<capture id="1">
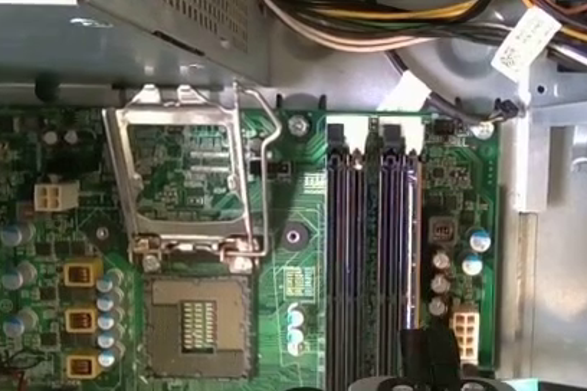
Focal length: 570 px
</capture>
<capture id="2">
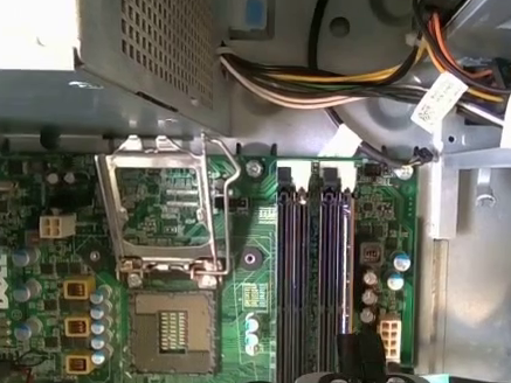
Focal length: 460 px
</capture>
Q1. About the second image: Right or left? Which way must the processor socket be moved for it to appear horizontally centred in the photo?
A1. right

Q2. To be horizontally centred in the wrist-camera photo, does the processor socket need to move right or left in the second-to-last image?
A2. right

